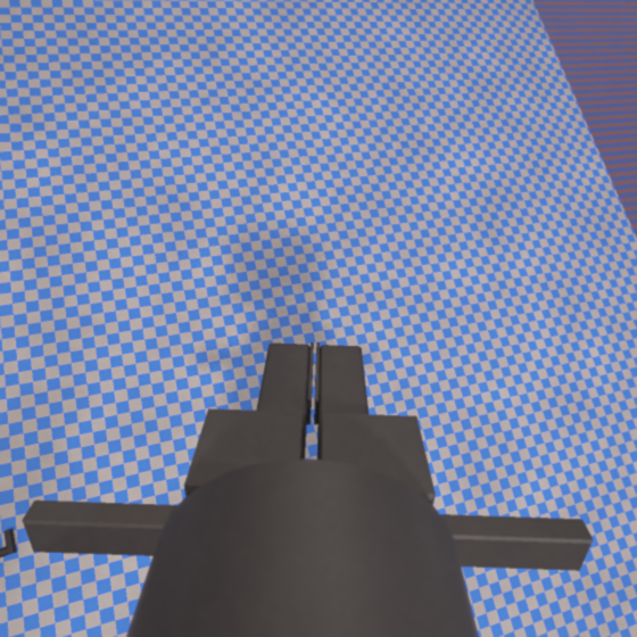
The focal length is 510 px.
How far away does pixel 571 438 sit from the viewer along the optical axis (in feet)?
1.443

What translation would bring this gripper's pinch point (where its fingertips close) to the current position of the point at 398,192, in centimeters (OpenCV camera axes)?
(7.7, -13.1, 31.2)

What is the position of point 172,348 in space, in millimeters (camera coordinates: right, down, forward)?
(-112, 23, 390)

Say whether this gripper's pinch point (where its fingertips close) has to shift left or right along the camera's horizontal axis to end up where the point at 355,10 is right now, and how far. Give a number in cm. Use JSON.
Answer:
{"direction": "right", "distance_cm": 4.1}

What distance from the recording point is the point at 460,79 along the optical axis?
54.2 centimetres

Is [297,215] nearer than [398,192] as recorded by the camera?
Yes

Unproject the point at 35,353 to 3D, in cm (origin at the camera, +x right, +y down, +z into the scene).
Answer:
(-20.5, 2.5, 36.8)

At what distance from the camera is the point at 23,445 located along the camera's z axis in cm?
34.8

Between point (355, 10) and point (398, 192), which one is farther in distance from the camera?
point (355, 10)

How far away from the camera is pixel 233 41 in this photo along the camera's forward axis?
19.41 inches

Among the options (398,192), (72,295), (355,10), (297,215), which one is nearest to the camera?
(72,295)

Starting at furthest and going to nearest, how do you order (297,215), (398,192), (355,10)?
(355,10)
(398,192)
(297,215)

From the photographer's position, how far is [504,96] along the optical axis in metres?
0.549

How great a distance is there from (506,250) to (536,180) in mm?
95

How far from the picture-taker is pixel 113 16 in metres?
0.472

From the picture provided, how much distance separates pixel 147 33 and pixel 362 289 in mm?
314

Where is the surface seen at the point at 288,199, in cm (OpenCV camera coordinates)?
(-2.7, -10.6, 45.2)

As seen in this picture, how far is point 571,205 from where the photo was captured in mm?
521

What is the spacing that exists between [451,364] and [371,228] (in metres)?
0.141

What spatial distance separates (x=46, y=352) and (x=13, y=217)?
0.113m

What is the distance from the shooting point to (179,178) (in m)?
0.436

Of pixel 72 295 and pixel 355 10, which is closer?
pixel 72 295

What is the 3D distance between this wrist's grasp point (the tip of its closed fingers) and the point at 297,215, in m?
0.300

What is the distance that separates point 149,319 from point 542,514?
0.351 meters

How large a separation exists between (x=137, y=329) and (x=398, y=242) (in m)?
0.238

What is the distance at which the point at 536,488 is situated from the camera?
0.419 metres
